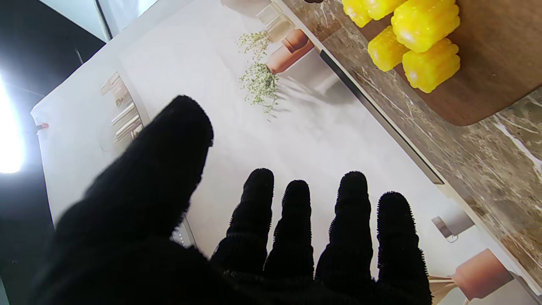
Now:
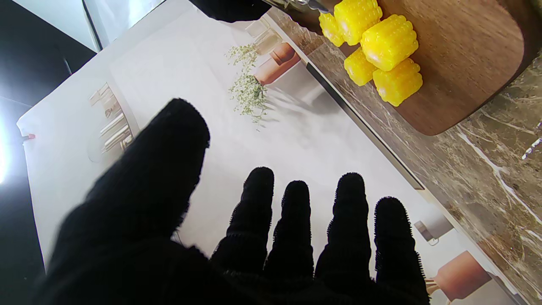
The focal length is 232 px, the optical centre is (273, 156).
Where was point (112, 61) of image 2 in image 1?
[121, 50]
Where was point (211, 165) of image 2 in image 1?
[221, 157]
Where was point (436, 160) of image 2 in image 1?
[463, 153]
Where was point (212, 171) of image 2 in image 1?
[222, 162]
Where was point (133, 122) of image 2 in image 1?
[143, 112]
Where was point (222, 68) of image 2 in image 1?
[232, 56]
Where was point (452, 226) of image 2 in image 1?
[473, 223]
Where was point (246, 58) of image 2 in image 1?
[257, 45]
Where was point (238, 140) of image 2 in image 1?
[249, 131]
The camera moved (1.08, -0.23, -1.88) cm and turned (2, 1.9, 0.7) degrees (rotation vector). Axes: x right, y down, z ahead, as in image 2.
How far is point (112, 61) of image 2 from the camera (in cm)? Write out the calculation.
Same point in image 1: (121, 50)
Lens distortion: small
Without the rotation = (121, 50) rotated by (-2, -1.9, -0.7) degrees = (111, 59)
Shift in y = 59 - 61 = -2 px, too small to triangulate
Estimated depth ≈ 104.7 cm
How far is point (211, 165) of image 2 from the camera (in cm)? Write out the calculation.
Same point in image 1: (221, 157)
Lens distortion: small
Without the rotation = (221, 157) rotated by (-2, -1.9, -0.7) degrees = (213, 166)
Shift in x = 213 - 211 = 2 px, too small to triangulate
Estimated depth ≈ 77.9 cm
